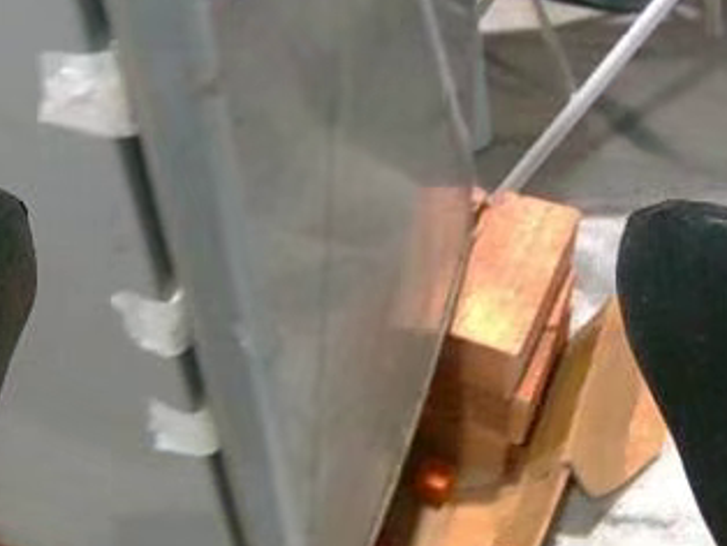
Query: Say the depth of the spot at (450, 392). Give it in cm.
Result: 90.4 centimeters
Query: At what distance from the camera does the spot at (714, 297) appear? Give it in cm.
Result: 9.0 centimeters
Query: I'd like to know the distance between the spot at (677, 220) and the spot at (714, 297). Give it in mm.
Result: 15 millimeters
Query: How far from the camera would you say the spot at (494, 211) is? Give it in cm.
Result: 95.5 centimeters
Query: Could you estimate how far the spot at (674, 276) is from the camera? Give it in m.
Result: 0.099 meters
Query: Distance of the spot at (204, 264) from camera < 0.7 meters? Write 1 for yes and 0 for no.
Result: 1
